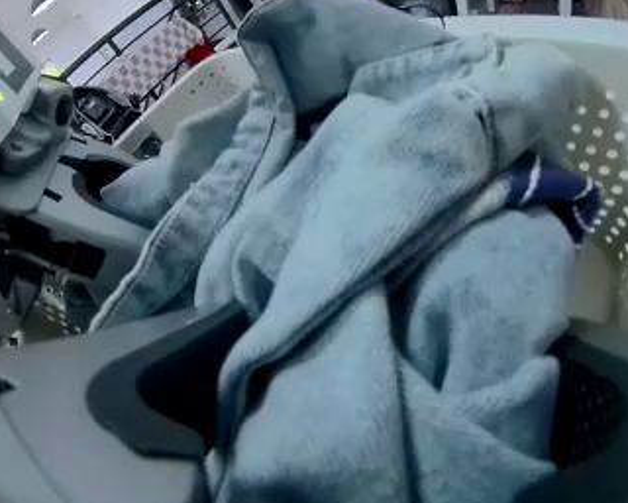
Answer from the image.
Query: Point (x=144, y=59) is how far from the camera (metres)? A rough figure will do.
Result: around 2.1 m
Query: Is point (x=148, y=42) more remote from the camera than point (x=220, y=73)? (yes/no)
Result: yes
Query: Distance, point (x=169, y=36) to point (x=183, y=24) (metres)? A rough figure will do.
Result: around 0.2 m
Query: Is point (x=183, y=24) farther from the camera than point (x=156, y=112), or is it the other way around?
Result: point (x=183, y=24)
